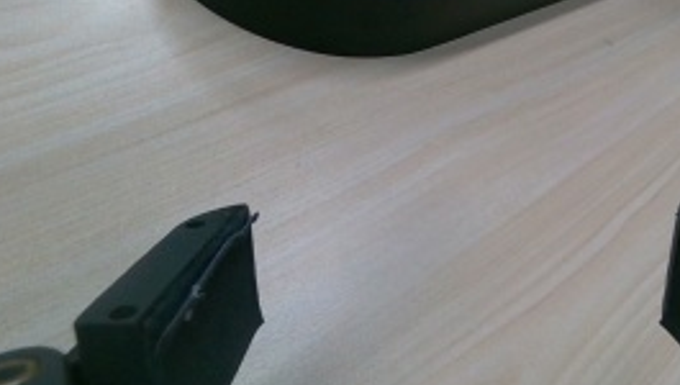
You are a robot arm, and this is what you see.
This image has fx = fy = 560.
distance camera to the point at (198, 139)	18.1 cm.
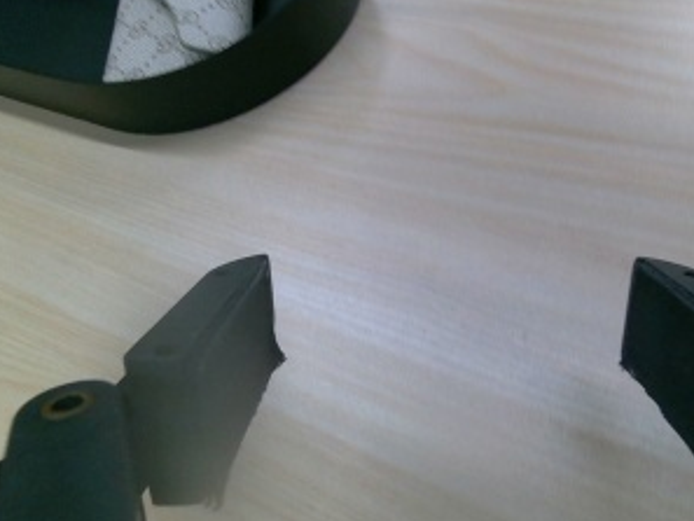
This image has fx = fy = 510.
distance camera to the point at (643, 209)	14.5 cm.
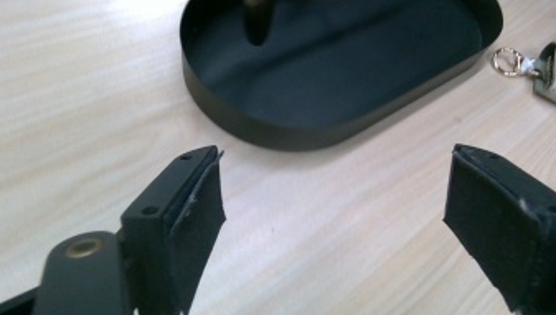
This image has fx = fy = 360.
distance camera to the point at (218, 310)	18.6 cm.
